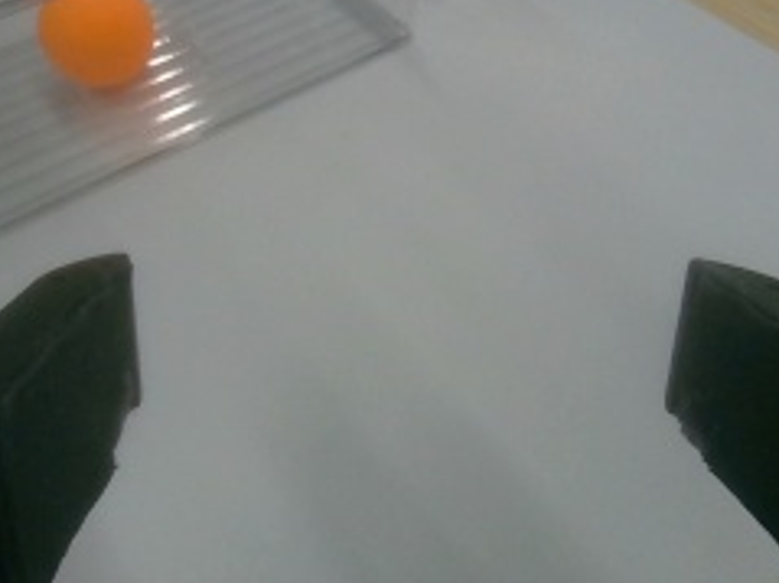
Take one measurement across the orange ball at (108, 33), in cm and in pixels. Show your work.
Physical size ~ 3.8 cm
Edge pixels: (45, 55), (150, 20)
Size in the image = sqrt((150 - 45)**2 + (55 - 20)**2) = 111 px
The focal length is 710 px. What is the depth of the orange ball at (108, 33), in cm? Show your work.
Depth = focal length * physical size / size in the image = 710 * 3.8 / 111 = 24.3 cm
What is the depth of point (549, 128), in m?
0.25
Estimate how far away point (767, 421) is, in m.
0.08
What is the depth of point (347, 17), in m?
0.29
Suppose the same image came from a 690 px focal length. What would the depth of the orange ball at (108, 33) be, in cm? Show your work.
Depth = focal length * physical size / size in the image = 690 * 3.8 / 111 = 23.6 cm
